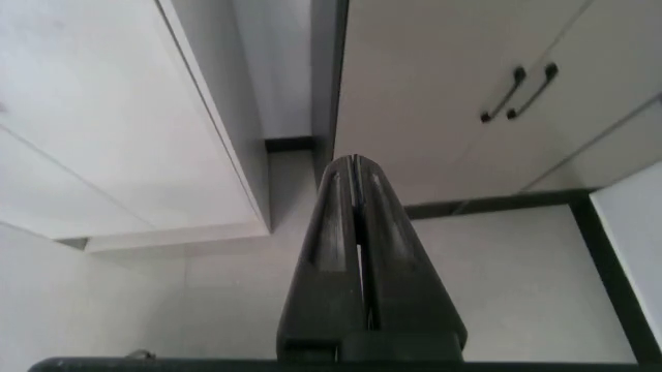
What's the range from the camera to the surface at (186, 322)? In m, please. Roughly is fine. 1.02m.
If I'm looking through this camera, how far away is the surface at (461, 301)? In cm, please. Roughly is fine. 109cm.
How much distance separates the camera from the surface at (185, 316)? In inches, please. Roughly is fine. 40in.
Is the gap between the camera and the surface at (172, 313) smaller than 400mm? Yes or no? No.
